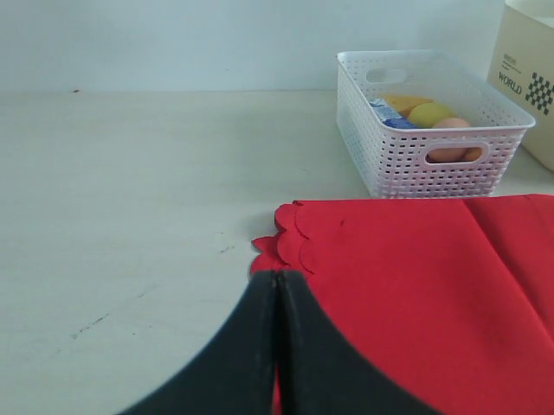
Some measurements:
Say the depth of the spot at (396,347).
0.294 metres
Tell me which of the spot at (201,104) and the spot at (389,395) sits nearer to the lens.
The spot at (389,395)
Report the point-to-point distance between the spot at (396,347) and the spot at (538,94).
0.354 metres
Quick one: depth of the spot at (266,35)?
0.616 metres
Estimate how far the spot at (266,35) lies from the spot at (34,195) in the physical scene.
0.372 metres
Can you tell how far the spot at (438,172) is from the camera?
0.409 metres
